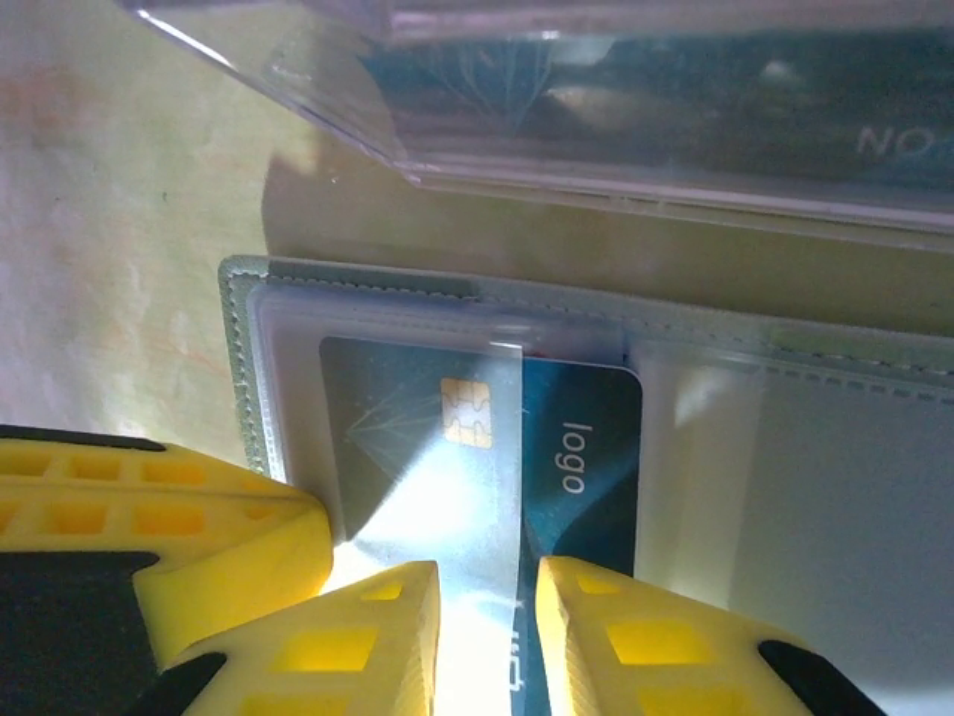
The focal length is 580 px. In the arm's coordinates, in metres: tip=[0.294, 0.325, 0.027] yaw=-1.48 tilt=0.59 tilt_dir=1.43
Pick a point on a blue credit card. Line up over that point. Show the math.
Blue credit card: at (398, 399)
Going straight down, the gripper lands at: (505, 572)
Offset right in the image ~ -0.020 m
Offset up in the image ~ 0.027 m
Image right, in the arm's axes = (cos(yaw), sin(yaw)) = (cos(-1.48), sin(-1.48)) = (0.091, -0.996)
Image up, in the arm's axes = (-sin(yaw), cos(yaw)) = (0.996, 0.091)
Move = offset right * image right + offset up * image up = -0.020 * (0.091, -0.996) + 0.027 * (0.996, 0.091) = (0.025, 0.022) m
Target = tip + move = (0.294, 0.325) + (0.025, 0.022) = (0.319, 0.347) m
Length of the move = sqrt(0.025**2 + 0.022**2) = 0.033 m
Lined up to begin with (within 0.02 m)? 0.033 >= 0.02, so no
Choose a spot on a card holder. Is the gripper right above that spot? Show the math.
Card holder: at (796, 481)
Going straight down, the gripper lands at: (505, 572)
Offset right in the image ~ 0.039 m
Offset up in the image ~ 0.024 m
Image right, in the arm's axes = (cos(yaw), sin(yaw)) = (cos(-1.48), sin(-1.48)) = (0.091, -0.996)
Image up, in the arm's axes = (-sin(yaw), cos(yaw)) = (0.996, 0.091)
Move = offset right * image right + offset up * image up = 0.039 * (0.091, -0.996) + 0.024 * (0.996, 0.091) = (0.027, -0.037) m
Target = tip + move = (0.294, 0.325) + (0.027, -0.037) = (0.321, 0.288) m
Length of the move = sqrt(0.027**2 + (-0.037)**2) = 0.046 m
Lined up (within 0.02 m)? 0.046 >= 0.02, so no
